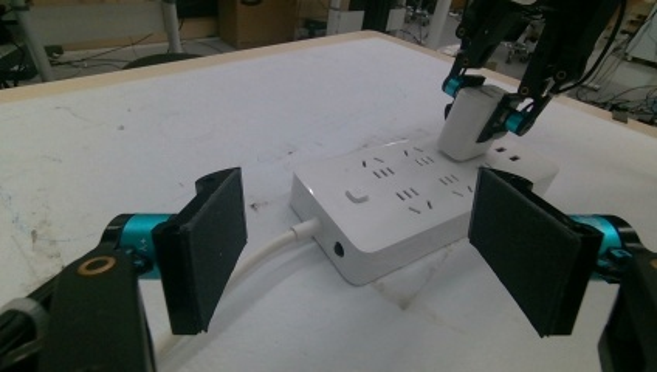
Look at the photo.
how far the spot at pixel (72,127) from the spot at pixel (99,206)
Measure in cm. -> 11.3
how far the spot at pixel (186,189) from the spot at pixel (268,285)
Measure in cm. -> 10.1
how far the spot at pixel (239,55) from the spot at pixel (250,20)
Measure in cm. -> 222.1
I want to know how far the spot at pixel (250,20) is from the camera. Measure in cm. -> 241.2
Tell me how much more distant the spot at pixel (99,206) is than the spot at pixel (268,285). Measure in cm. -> 2.9
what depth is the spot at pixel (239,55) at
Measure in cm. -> 47.9
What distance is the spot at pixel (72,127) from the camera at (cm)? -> 28.3
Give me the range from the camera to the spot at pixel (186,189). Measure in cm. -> 24.2
